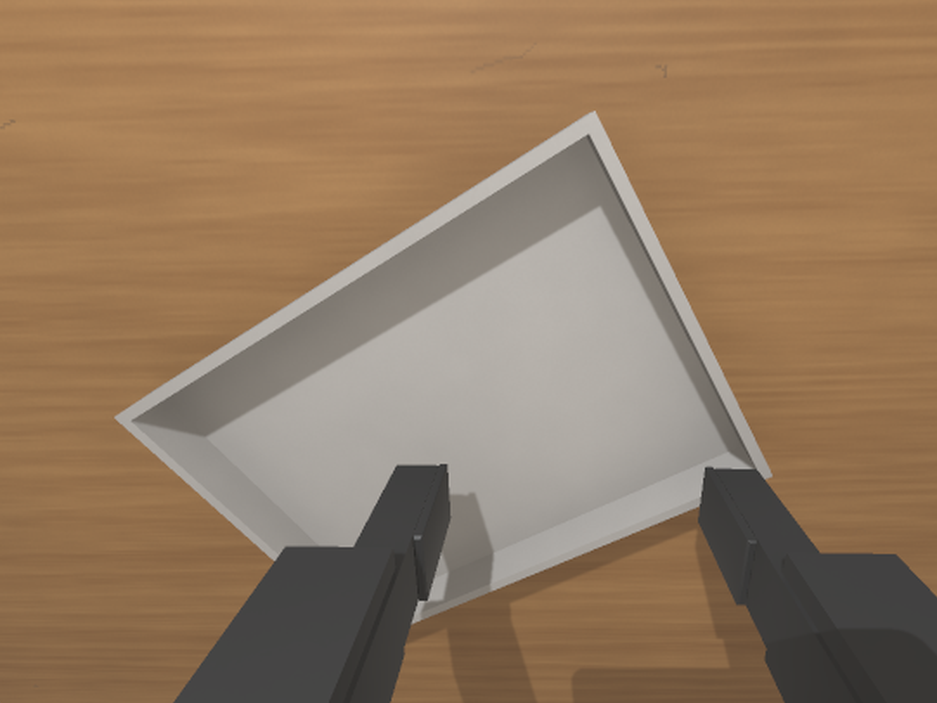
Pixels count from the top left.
the tray at column 471, row 381 depth (from camera) (millimetres) ... 142
delta to the spot at column 679, row 646 (gripper frame) (millimetres) ... right by 47; down by 95; forward by 30
the tray at column 471, row 381 alignment move from the gripper axis (millimetres) ... left by 31; up by 29
